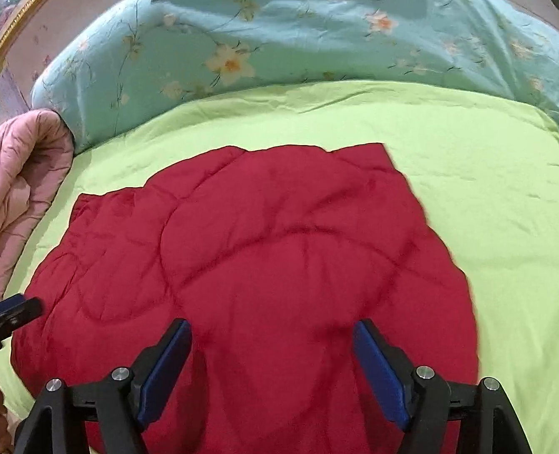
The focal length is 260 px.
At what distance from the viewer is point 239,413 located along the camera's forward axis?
99 millimetres

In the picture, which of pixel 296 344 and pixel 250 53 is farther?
pixel 250 53

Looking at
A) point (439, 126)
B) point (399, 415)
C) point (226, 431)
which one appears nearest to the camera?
point (399, 415)

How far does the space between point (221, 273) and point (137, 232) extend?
9.9 centimetres

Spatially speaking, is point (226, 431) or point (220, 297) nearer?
point (226, 431)

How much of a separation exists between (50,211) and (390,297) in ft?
2.57

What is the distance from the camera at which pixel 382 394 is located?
0.231 ft

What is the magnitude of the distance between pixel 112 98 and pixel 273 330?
2.205 feet

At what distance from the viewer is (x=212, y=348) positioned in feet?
0.40

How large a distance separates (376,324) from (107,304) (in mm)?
182

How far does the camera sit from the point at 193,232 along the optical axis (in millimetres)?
176

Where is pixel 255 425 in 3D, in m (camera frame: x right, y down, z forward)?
(-0.011, 0.092, 0.093)

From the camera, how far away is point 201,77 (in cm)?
47.3

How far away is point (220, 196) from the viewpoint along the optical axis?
193mm

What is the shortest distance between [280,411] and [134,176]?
0.50m

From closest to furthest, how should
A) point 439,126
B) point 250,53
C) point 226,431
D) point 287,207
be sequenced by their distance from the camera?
point 226,431 → point 287,207 → point 439,126 → point 250,53

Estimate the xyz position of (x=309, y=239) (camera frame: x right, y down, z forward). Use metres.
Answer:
(0.018, 0.007, 0.158)

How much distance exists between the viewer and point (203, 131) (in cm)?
49.1

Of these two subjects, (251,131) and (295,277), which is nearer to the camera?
(295,277)

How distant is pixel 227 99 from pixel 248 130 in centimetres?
11.2

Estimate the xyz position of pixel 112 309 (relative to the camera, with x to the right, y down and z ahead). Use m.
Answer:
(-0.120, 0.057, 0.150)

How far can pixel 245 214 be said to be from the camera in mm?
177

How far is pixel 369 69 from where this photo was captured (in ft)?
1.41
